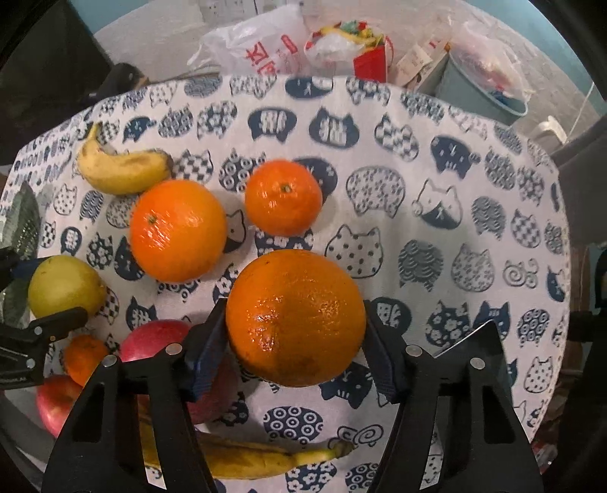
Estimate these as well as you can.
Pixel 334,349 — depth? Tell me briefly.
Estimated at 8.2 cm.
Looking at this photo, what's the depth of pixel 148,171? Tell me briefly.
Close to 15.5 cm.
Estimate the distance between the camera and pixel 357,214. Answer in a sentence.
Its depth is about 15.7 cm.
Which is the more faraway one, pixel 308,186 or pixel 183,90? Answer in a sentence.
I think pixel 183,90.
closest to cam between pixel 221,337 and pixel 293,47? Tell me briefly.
Should be pixel 221,337.
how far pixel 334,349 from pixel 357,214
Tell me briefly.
Roughly 10.1 cm in a straight line.
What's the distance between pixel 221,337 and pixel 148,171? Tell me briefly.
Best guess: 14.5 cm.
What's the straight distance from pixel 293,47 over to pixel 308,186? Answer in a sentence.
That's roughly 56.3 cm.
